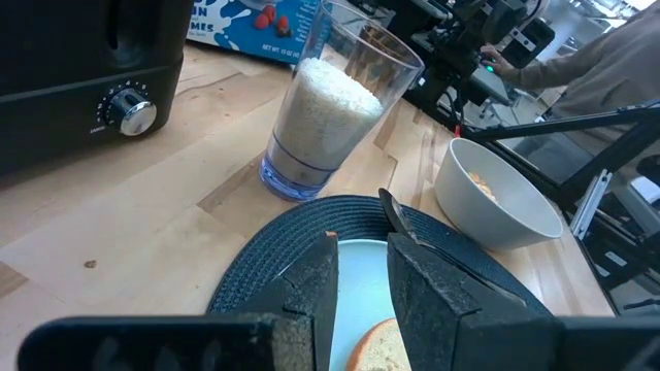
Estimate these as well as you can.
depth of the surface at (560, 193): 0.70 meters
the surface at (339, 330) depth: 0.22 meters
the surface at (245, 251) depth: 0.23 meters
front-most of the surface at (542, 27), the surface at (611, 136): The surface at (542, 27)
